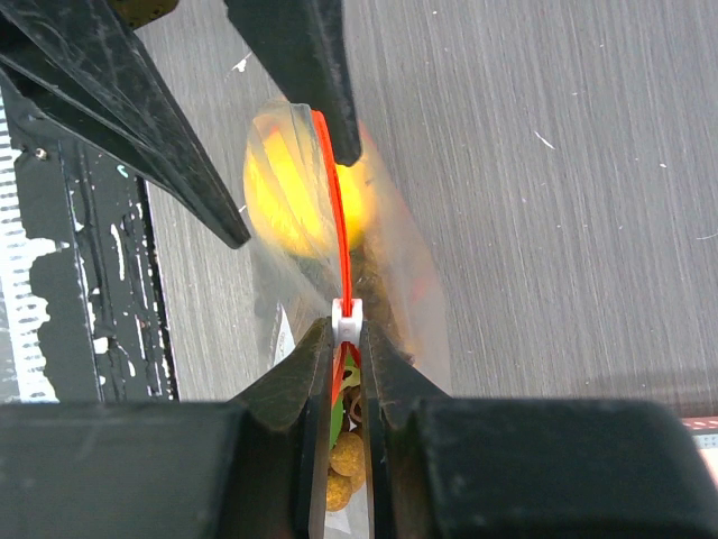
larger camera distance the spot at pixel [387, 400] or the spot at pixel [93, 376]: the spot at pixel [93, 376]
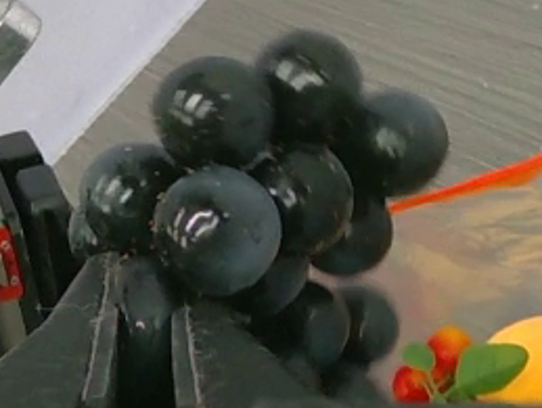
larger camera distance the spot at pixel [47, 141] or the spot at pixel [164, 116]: the spot at pixel [47, 141]
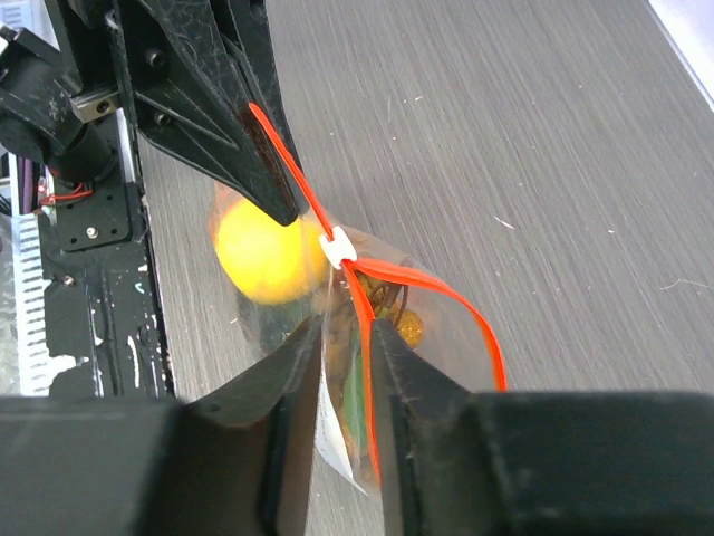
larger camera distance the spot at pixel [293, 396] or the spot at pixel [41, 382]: the spot at pixel [41, 382]
